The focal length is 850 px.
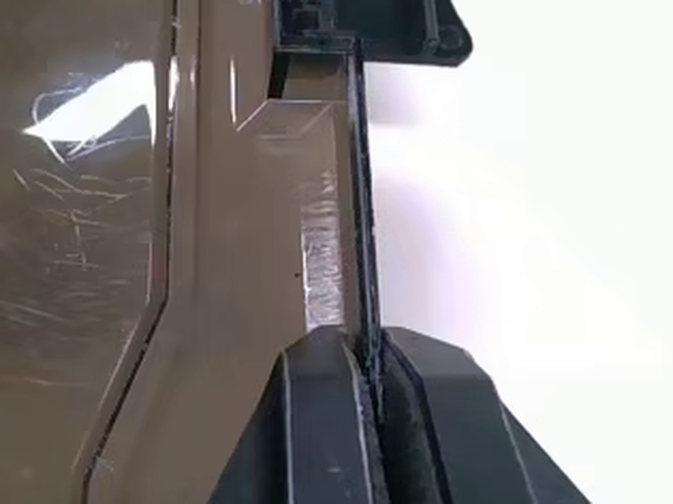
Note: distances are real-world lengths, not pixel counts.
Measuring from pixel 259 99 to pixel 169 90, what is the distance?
0.55 inches

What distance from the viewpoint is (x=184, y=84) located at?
5.11 inches

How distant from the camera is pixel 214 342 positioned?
0.112 metres

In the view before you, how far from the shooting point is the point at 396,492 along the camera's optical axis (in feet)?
0.238

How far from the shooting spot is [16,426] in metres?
0.105

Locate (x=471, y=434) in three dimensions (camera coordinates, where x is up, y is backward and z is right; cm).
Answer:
(-1.5, -7.1, 1.1)

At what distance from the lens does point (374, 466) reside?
6.9 cm

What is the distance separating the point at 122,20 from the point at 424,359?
3.28 inches

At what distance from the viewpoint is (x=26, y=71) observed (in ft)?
0.420

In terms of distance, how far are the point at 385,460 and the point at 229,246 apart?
49 mm

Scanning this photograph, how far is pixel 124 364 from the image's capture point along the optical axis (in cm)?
11.0

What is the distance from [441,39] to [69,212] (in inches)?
2.29

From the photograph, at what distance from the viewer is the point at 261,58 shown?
5.19 inches

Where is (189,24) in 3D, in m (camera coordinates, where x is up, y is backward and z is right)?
(0.036, -0.135, -0.023)

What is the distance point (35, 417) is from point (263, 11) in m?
0.072

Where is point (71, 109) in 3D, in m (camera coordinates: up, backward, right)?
(0.022, -0.126, -0.040)

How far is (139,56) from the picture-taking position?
0.433 feet
